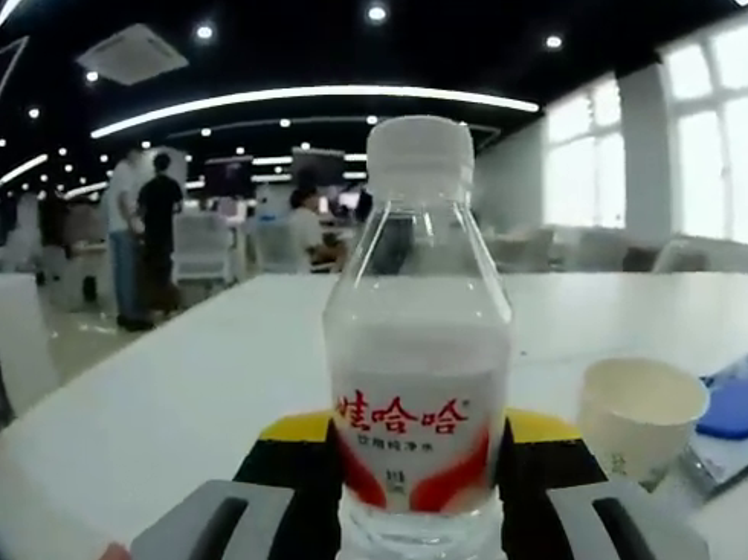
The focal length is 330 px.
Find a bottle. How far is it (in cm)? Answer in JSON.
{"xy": [419, 313], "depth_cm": 7.5}
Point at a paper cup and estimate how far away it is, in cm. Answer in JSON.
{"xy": [641, 405], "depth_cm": 12.0}
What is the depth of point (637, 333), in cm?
39.9
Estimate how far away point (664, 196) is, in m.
2.159
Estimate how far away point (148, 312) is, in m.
2.176
